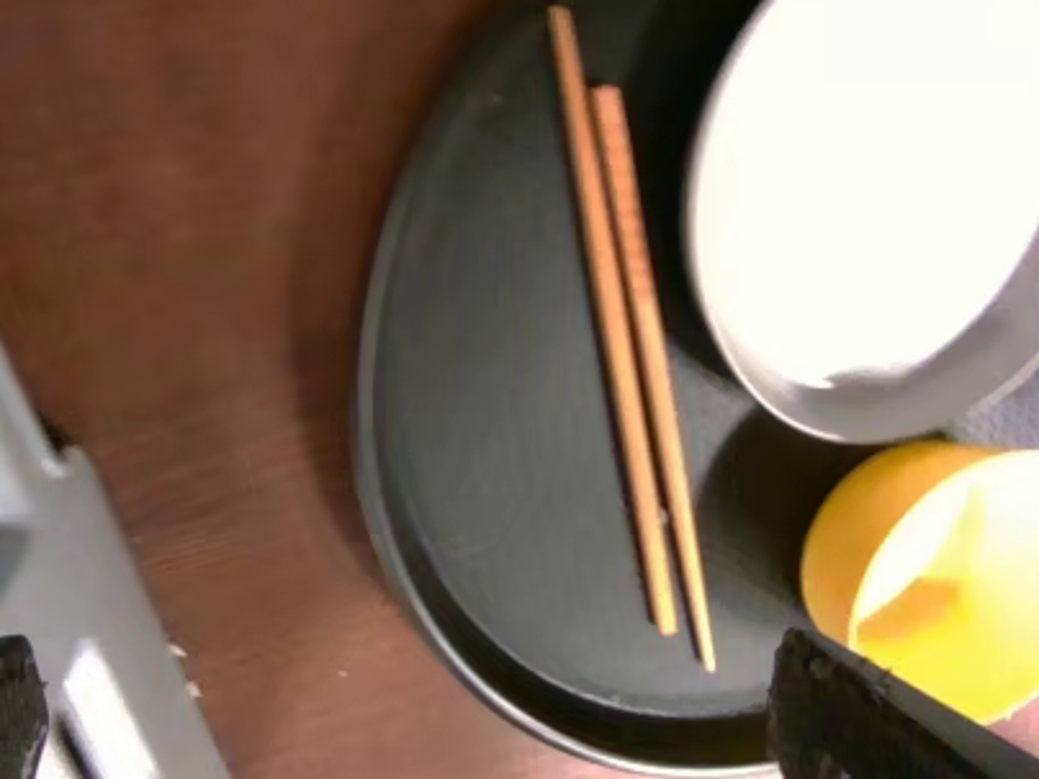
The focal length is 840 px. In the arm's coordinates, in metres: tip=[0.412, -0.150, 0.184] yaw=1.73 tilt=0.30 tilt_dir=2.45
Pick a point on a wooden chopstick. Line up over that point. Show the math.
Wooden chopstick: pixel (569, 62)
Going straight down, the gripper lands at: (277, 336)
Offset right in the image ≈ 0.093 m
Offset up in the image ≈ 0.087 m
Image right, in the arm's axes = (cos(yaw), sin(yaw)) = (cos(1.73), sin(1.73)) = (-0.159, 0.987)
Image up, in the arm's axes = (-sin(yaw), cos(yaw)) = (-0.987, -0.159)
Move = offset right × image right + offset up × image up = 0.093 × (-0.159, 0.987) + 0.087 × (-0.987, -0.159) = (-0.101, 0.078) m
Target = tip + move = (0.412, -0.150) + (-0.101, 0.078) = (0.311, -0.072) m
Length of the move = √((-0.101)² + 0.078²) = 0.128 m
Lined up before moving (within 0.02 m)? 0.128 ≥ 0.02, so no
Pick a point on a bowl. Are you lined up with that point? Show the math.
Bowl: pixel (916, 165)
Going straight down, the gripper lands at: (277, 336)
Offset right in the image ≈ 0.236 m
Offset up in the image ≈ 0.058 m
Image right, in the arm's axes = (cos(yaw), sin(yaw)) = (cos(1.73), sin(1.73)) = (-0.159, 0.987)
Image up, in the arm's axes = (-sin(yaw), cos(yaw)) = (-0.987, -0.159)
Move = offset right × image right + offset up × image up = 0.236 × (-0.159, 0.987) + 0.058 × (-0.987, -0.159) = (-0.095, 0.224) m
Target = tip + move = (0.412, -0.150) + (-0.095, 0.224) = (0.317, 0.074) m
Length of the move = √((-0.095)² + 0.224²) = 0.243 m
Lined up (within 0.02 m)? 0.243 ≥ 0.02, so no
